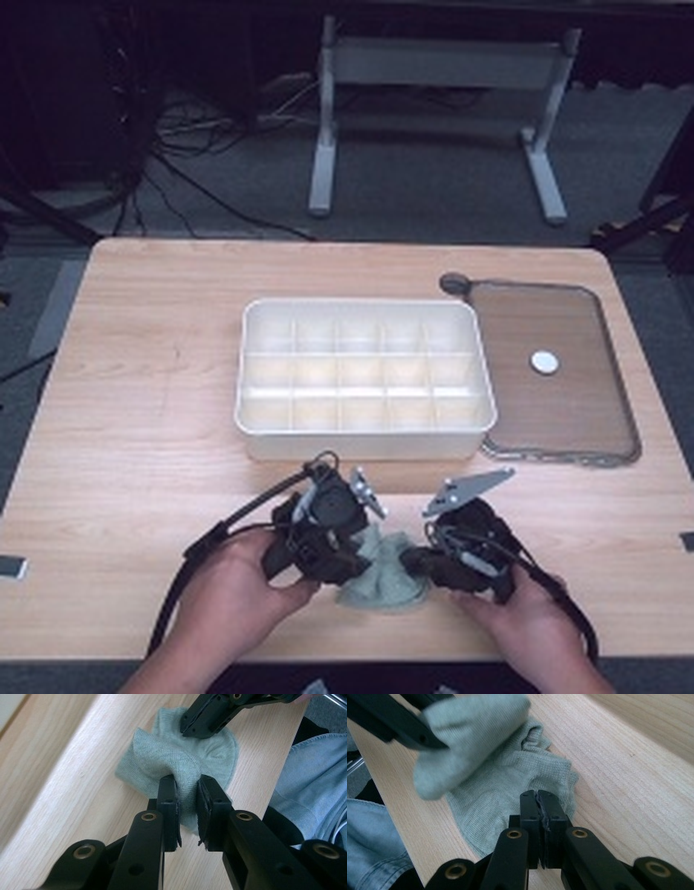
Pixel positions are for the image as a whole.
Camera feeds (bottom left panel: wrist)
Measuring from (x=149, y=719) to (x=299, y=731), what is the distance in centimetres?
24.2

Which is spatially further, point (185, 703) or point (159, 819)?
point (185, 703)

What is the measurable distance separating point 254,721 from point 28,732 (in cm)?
18.9

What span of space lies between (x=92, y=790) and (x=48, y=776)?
0.111 feet

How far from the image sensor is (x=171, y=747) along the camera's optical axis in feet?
0.32

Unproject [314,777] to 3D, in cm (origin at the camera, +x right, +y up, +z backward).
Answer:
(19.0, 1.9, -23.8)

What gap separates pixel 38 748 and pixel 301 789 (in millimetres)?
294

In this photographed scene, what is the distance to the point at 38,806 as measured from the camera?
0.432 ft

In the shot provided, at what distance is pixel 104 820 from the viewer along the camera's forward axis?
0.453 feet

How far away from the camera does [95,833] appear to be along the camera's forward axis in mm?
136

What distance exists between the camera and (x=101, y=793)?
0.14 meters

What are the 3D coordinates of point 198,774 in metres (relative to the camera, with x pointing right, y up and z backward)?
(0.014, 0.010, -0.100)

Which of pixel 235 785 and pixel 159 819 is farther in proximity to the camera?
pixel 235 785

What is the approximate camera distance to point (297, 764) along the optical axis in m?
0.24

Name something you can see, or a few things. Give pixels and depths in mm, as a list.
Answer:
- sock [180,762]: 96 mm
- denim sleeve [314,783]: 228 mm

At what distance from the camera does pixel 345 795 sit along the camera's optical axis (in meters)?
0.21

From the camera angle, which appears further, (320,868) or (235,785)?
(235,785)

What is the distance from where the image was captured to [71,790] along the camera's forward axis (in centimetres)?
13.6
